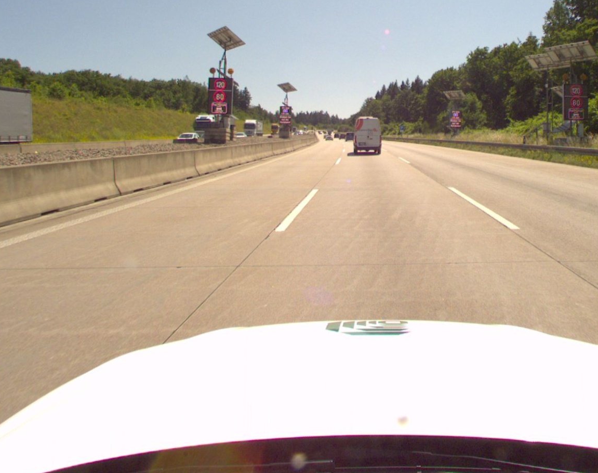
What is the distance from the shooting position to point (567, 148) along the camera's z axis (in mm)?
22721

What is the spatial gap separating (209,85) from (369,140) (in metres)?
11.4

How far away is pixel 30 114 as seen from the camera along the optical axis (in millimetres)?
30048

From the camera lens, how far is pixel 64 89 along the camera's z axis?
67743 mm

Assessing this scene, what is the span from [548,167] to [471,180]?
21.7 feet

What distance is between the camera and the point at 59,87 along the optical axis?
67.3m

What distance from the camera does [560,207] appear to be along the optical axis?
951 cm

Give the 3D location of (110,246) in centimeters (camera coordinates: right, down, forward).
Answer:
(-264, 7, 779)

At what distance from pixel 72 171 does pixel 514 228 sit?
31.3ft

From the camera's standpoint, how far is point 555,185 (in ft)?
43.5

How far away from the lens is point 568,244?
256 inches

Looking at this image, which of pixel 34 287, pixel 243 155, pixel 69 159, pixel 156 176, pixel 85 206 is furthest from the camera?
pixel 243 155

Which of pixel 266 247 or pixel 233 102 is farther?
pixel 233 102

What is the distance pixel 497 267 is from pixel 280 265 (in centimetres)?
247

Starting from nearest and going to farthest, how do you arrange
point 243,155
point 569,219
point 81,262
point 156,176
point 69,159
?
1. point 81,262
2. point 569,219
3. point 69,159
4. point 156,176
5. point 243,155

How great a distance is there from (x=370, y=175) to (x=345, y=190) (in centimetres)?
498

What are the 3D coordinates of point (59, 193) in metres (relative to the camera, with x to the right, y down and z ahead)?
(-5.07, -1.01, 11.58)

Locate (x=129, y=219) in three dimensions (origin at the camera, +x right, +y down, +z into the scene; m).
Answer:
(-3.12, -0.39, 10.06)

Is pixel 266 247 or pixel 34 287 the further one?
pixel 266 247

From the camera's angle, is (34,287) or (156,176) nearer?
(34,287)

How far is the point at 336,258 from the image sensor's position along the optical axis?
648 centimetres

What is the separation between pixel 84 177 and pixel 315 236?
7174mm

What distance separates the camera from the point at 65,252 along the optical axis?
7458mm
